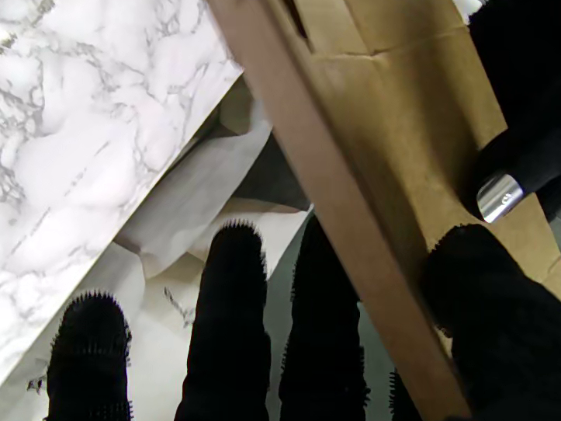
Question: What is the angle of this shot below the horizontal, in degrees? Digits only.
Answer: 2

